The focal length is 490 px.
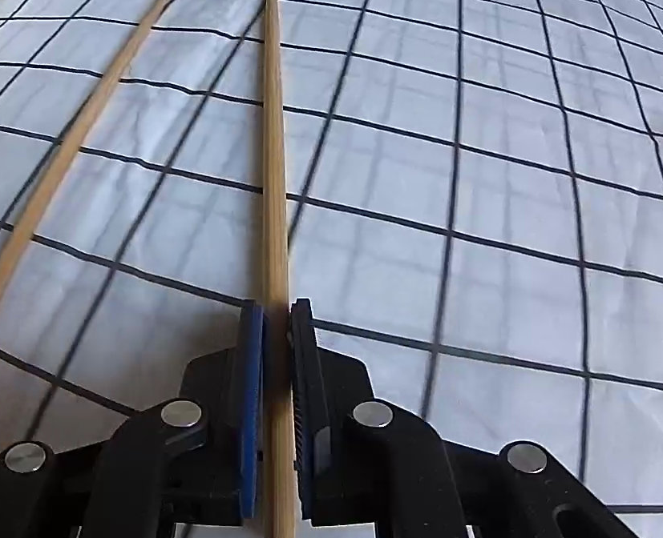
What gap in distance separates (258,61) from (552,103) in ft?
0.412

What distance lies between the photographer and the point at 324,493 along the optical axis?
0.227 feet

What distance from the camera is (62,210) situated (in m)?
0.142

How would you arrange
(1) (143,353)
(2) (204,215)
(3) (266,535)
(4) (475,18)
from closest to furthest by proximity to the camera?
(3) (266,535), (1) (143,353), (2) (204,215), (4) (475,18)

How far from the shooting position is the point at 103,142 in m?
0.158

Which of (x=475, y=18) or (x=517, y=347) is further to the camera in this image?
(x=475, y=18)

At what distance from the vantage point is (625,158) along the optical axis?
0.173 meters

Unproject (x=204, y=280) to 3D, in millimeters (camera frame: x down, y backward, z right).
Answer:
(4, -136, -35)

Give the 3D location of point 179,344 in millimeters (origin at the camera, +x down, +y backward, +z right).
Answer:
(21, -126, -40)

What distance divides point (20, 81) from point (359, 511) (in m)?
0.208

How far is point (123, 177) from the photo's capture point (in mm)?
151

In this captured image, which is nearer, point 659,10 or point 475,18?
point 475,18

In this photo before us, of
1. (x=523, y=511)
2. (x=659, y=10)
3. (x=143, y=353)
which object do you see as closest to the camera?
(x=523, y=511)

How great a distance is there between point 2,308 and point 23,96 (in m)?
0.099

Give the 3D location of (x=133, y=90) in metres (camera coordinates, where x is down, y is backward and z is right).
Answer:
(-0.069, -0.171, -0.076)

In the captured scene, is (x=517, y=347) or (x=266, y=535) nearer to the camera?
(x=266, y=535)

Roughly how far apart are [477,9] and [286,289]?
0.183 metres

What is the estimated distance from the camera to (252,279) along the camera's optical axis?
0.138 metres

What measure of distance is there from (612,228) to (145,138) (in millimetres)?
170

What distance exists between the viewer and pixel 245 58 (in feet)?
0.609

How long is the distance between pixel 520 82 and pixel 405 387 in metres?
0.142

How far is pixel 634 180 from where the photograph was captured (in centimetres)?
16.8

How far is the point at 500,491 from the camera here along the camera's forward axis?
0.223 ft
